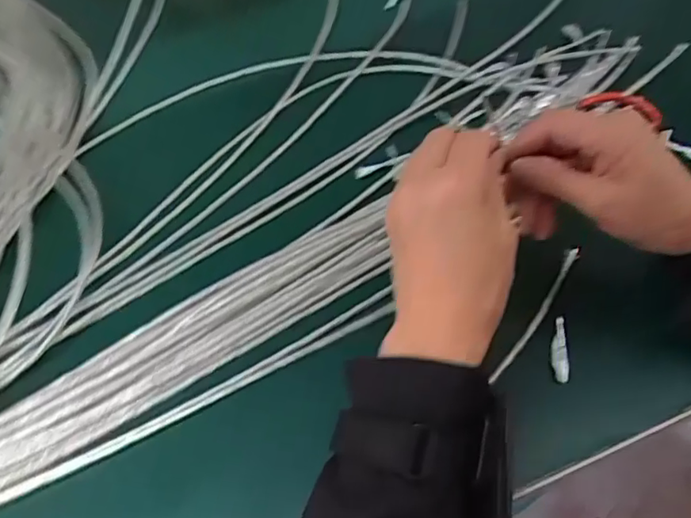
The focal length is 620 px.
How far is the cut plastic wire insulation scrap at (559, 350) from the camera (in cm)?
39.7
